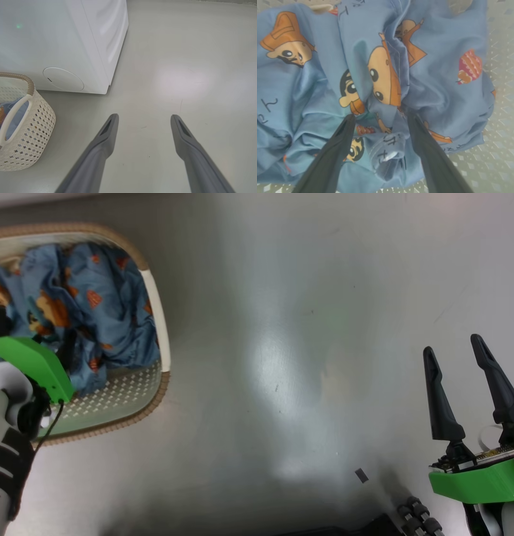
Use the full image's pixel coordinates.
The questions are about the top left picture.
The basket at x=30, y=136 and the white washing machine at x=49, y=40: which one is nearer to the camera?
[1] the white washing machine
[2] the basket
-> 1
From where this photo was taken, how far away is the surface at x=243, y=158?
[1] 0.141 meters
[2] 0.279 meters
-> 2
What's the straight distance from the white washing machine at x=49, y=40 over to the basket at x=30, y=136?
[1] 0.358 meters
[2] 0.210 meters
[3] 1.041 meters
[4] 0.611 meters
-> 2
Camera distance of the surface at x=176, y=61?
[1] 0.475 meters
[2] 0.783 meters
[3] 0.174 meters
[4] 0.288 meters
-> 1
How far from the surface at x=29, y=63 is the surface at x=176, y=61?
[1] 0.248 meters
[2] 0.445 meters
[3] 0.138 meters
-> 2
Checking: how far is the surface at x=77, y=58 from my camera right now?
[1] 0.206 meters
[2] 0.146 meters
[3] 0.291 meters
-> 3
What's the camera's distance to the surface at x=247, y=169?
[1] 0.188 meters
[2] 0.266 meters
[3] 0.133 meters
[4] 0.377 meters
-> 2
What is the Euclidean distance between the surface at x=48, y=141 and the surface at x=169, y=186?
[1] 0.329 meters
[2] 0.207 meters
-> 1
